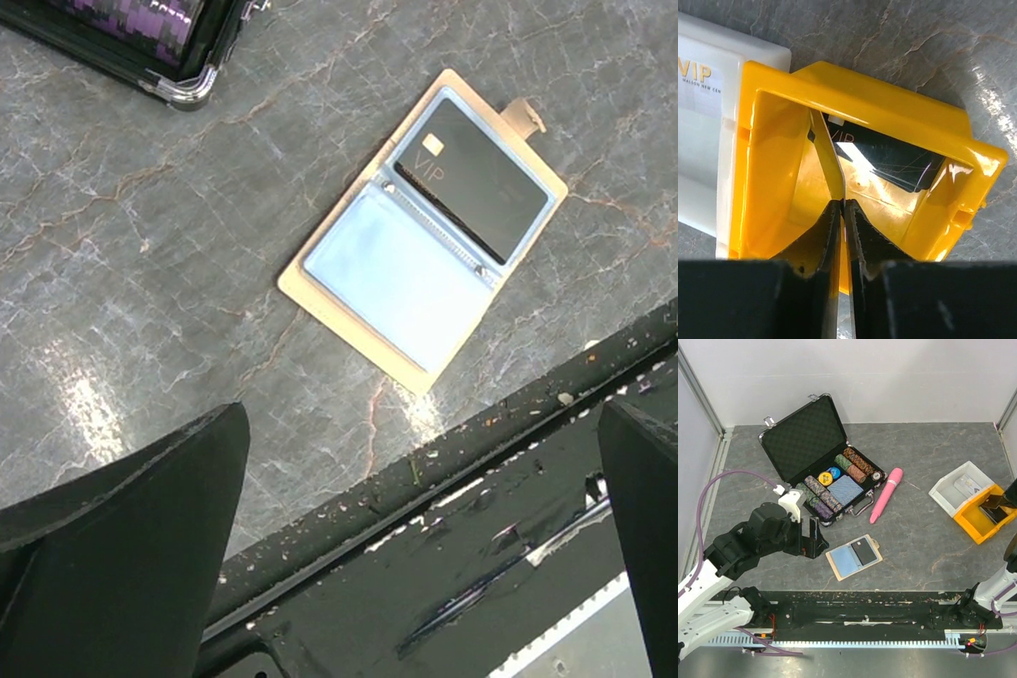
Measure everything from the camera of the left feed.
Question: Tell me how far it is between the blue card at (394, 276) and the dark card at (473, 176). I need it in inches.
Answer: 2.9 in

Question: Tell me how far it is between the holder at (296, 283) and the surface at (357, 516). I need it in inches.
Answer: 5.3 in

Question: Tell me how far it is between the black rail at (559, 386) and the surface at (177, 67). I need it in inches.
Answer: 10.8 in

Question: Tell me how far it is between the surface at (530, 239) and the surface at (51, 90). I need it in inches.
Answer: 10.0 in

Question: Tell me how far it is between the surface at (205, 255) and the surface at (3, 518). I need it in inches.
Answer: 9.4 in

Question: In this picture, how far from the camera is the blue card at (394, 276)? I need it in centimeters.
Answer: 33.3 cm

